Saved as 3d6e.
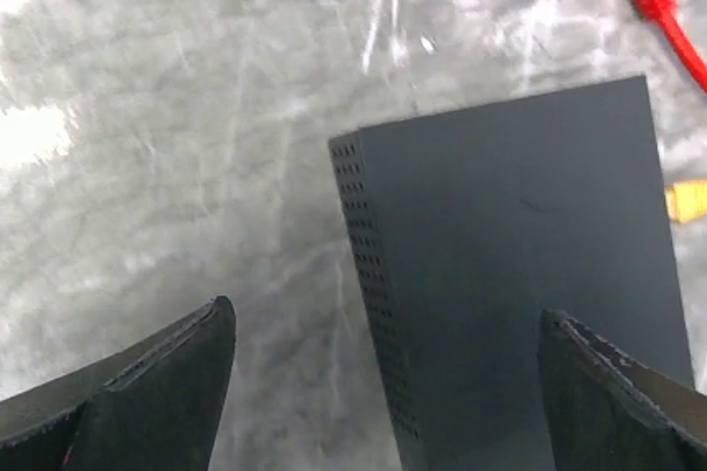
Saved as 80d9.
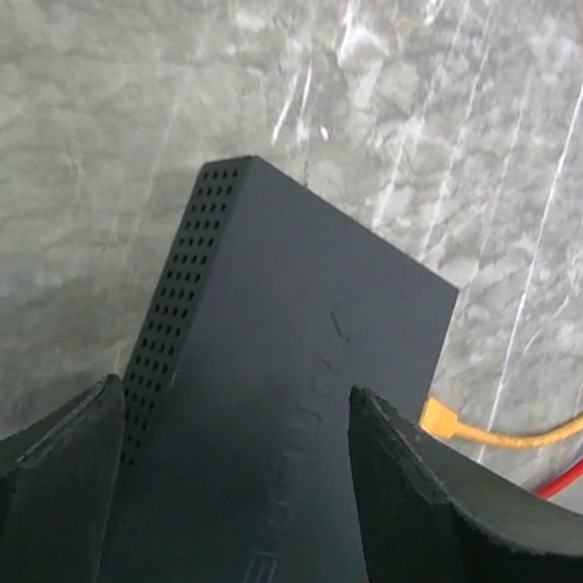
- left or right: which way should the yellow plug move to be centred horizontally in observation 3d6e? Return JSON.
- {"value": "left"}
